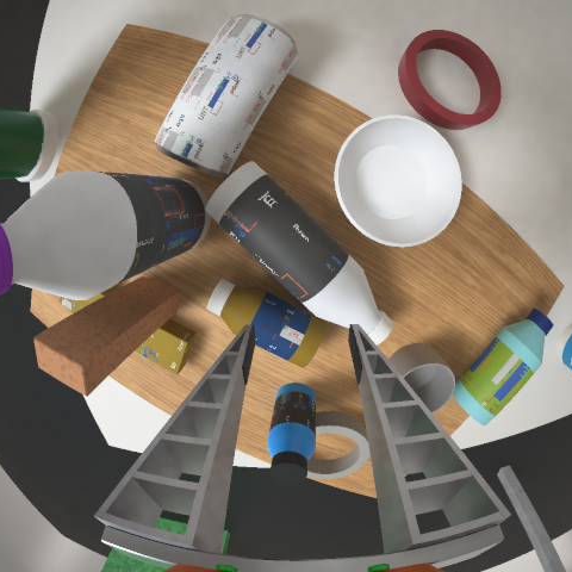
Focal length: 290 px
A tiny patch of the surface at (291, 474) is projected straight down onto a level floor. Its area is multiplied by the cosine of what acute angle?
~0 deg.
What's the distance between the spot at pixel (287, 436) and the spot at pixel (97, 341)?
~164 millimeters.
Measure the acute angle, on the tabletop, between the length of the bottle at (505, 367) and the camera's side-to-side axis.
~56 deg.
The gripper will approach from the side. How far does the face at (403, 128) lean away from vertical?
~28 deg.
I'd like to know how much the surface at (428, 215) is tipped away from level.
~55 deg.
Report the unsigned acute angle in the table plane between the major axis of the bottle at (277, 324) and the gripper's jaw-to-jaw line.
~29 deg.
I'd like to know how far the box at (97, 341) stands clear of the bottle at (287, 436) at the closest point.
~132 millimeters.
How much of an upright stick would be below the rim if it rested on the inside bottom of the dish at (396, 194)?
~29 millimeters.
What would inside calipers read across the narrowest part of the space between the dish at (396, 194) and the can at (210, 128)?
~66 millimeters.
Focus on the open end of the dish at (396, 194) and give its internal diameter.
~98 millimeters.
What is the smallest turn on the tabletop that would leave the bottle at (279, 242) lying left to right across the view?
~44 deg.
